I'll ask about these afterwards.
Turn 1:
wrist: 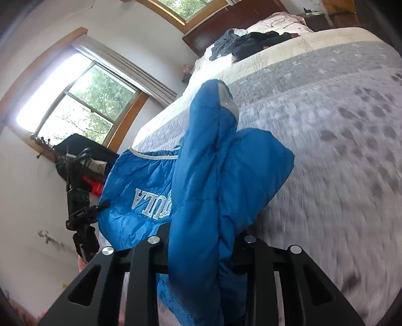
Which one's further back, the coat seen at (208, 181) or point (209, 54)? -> Point (209, 54)
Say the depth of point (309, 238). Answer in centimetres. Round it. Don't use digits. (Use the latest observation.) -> Thirteen centimetres
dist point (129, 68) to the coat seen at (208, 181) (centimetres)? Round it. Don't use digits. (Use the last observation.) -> Two hundred thirty-seven centimetres
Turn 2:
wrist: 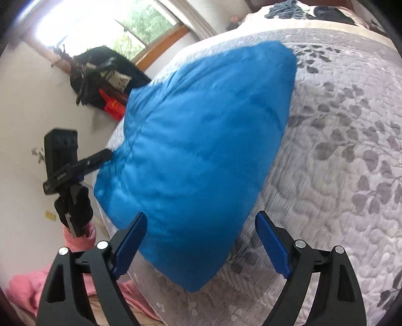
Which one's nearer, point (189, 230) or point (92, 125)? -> Point (189, 230)
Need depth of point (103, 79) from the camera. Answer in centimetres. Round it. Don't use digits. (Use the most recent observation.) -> Ninety-one centimetres
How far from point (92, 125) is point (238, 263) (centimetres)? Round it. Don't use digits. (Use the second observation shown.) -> One hundred sixty centimetres
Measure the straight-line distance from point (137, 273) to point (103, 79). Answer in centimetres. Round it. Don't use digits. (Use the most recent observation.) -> One hundred thirty-four centimetres
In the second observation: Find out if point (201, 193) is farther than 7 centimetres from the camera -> Yes
